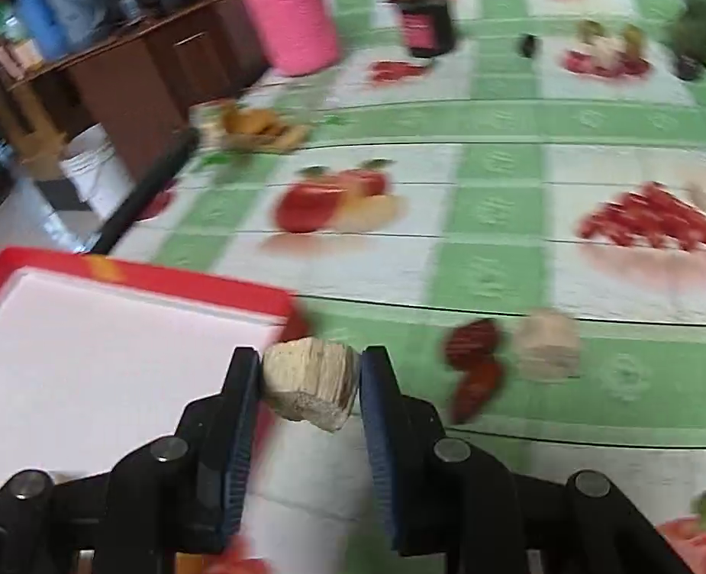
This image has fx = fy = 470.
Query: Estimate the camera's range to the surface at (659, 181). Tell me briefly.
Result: The surface at (659, 181) sits about 23.4 cm away.
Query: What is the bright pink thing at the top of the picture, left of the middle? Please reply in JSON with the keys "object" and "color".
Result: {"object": "container-like cylindrical object", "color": "pink"}
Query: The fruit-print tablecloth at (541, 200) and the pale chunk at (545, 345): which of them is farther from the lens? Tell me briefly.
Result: The more distant is the fruit-print tablecloth.
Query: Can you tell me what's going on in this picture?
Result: A black two-fingered gripper holds a pale, woody-looking chunk above a table with a green and white fruit-print cover, next to a red-rimmed white tray.
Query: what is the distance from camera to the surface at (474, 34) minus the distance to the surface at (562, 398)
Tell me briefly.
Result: 25.8 cm, approximately.
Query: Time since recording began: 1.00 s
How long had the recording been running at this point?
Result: The recording had been running for 1.00 s.
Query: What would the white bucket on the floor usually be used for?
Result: Holding or carrying things like water
